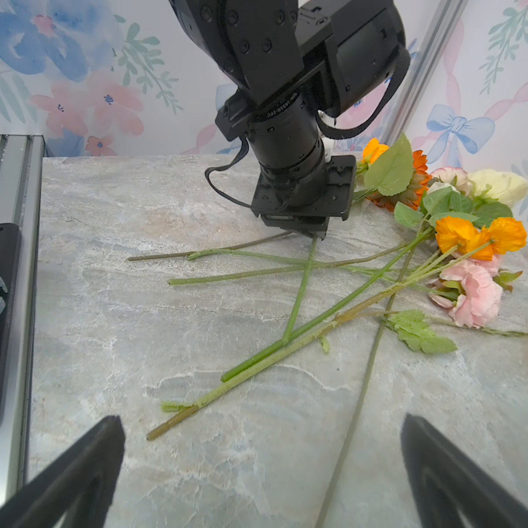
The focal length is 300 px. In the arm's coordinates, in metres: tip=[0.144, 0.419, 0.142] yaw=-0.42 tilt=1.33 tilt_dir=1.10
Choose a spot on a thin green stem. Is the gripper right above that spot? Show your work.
Thin green stem: pixel (307, 272)
Spot straight below the gripper: (217, 526)
Gap right in the image ≈ 0.081 m
Gap up in the image ≈ 0.216 m
Image right, in the arm's axes = (cos(yaw), sin(yaw)) = (cos(-0.42), sin(-0.42)) = (0.913, -0.408)
Image up, in the arm's axes = (-sin(yaw), cos(yaw)) = (0.408, 0.913)
Move = gap right * image right + gap up * image up = 0.081 * (0.913, -0.408) + 0.216 * (0.408, 0.913) = (0.162, 0.164) m
Goal = tip + move = (0.144, 0.419) + (0.162, 0.164) = (0.306, 0.583) m
Length of the move = sqrt(0.162^2 + 0.164^2) = 0.231 m
Lined up (within 0.02 m)? 0.231 >= 0.02, so no
